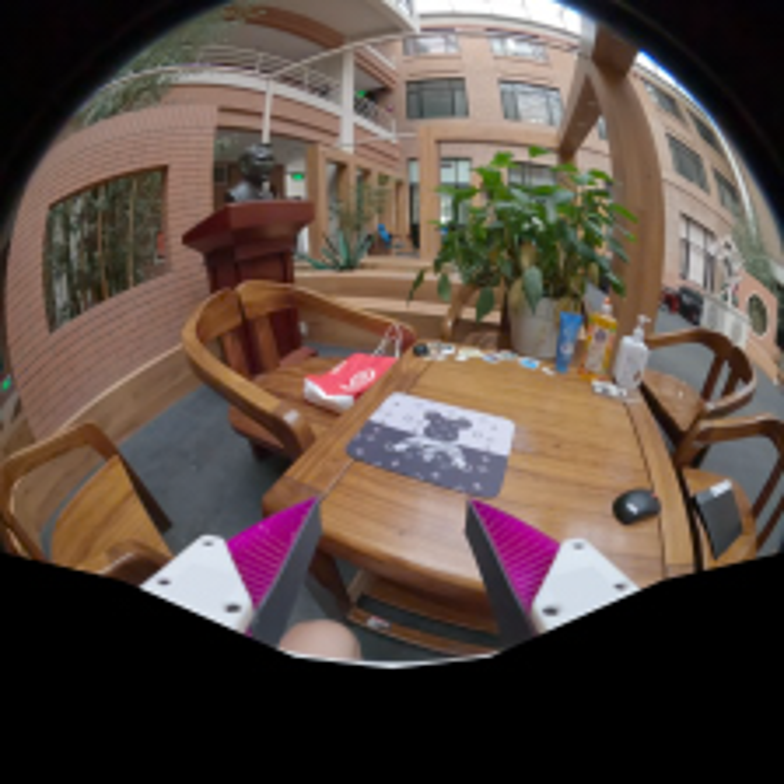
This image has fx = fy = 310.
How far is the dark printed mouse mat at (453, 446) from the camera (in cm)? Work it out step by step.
True size ≈ 25.5 cm
Edges: (364, 425), (506, 460)
Size in the image = √((506 − 364)² + (460 − 425)²) = 146 px
Depth = focal length × true size ÷ size in the image = 310 × 25.5 ÷ 146 = 54.1 cm
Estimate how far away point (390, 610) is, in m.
0.690
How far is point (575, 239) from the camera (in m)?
0.818
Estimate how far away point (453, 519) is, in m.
0.371
